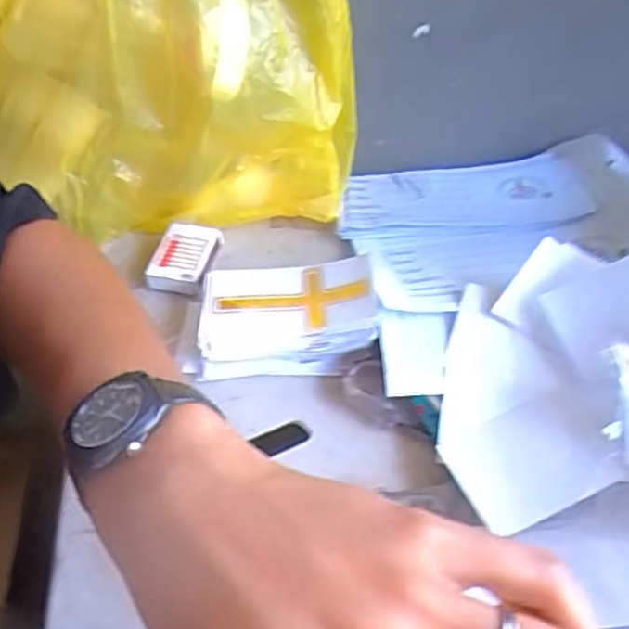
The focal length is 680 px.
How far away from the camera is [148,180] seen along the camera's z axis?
46.3cm

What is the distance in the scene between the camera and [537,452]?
1.172 ft

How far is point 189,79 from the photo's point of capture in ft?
1.32

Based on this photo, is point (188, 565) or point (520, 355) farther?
point (520, 355)

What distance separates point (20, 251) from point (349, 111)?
0.26 meters

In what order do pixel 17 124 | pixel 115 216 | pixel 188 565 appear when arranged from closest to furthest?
pixel 188 565
pixel 17 124
pixel 115 216

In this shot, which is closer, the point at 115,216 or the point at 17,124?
the point at 17,124

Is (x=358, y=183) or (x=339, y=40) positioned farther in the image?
(x=358, y=183)

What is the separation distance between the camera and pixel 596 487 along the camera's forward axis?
0.34 metres

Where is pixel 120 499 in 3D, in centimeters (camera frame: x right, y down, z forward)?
(-5.8, 5.5, 20.1)

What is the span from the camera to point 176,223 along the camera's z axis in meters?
0.48

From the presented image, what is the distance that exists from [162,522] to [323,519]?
45mm

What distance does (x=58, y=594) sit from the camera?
12.99 inches

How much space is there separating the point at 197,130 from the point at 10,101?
0.12 meters

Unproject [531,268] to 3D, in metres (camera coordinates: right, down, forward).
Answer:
(0.131, -0.028, 0.409)

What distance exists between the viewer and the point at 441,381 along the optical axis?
15.29 inches

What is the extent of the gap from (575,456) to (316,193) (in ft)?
0.85

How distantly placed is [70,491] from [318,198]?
0.848 feet

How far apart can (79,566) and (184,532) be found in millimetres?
190

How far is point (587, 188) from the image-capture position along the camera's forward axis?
499 millimetres

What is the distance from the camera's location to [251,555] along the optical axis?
17.9 cm

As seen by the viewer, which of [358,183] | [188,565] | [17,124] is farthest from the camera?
[358,183]

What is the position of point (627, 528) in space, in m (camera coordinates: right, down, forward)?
(0.152, 0.104, 0.331)
